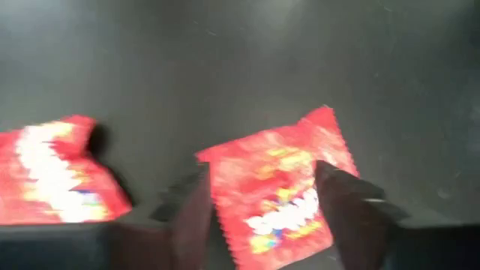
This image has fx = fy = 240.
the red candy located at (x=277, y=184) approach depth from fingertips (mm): 20
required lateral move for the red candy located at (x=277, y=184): right
